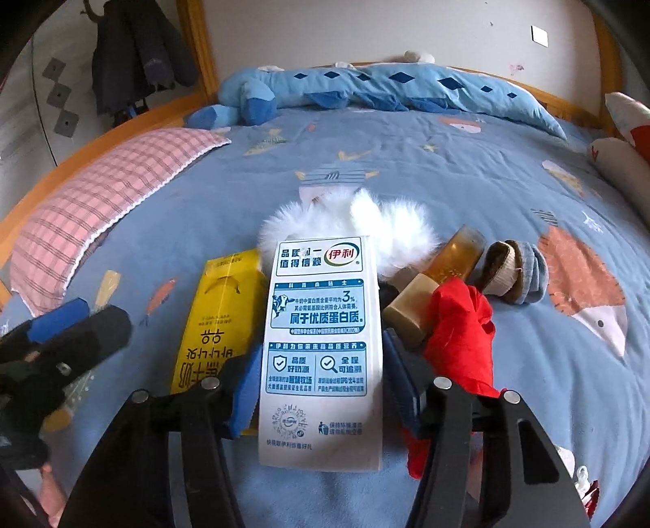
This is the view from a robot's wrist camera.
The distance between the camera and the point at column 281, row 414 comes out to 0.091 m.
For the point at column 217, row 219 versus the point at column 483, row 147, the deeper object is the point at column 483, row 147.
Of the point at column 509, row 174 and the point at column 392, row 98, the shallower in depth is the point at column 509, row 174.
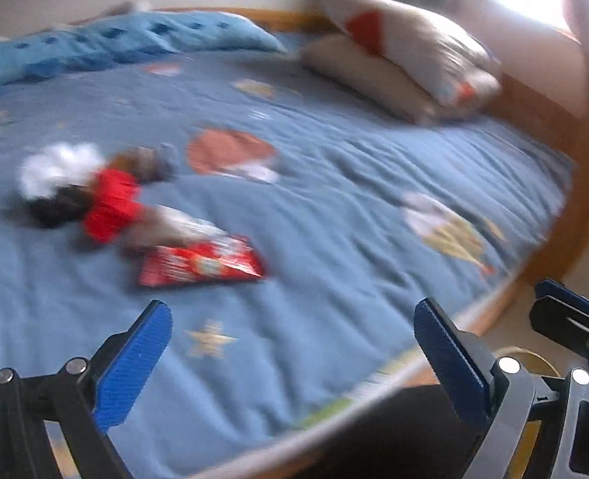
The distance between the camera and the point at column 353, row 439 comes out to 0.221 m.
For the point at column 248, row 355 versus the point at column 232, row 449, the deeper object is the point at column 248, row 355.
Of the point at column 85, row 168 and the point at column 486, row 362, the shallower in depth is the point at column 486, row 362.
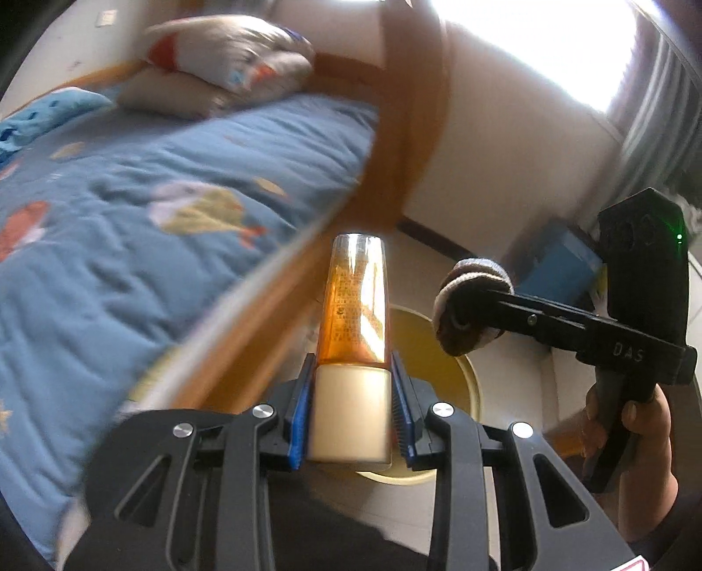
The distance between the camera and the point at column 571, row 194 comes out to 0.750 m.
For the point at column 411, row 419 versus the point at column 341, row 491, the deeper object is the point at column 341, row 491.
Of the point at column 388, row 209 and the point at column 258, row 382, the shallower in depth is the point at column 258, row 382.
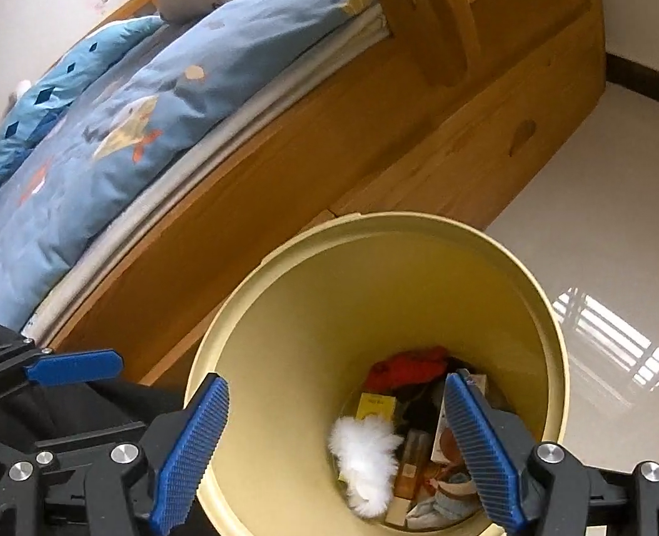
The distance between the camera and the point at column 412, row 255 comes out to 0.323 m.
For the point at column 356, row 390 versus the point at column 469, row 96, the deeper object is the point at column 356, row 390.
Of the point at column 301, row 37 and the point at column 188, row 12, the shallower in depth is the point at column 301, row 37.
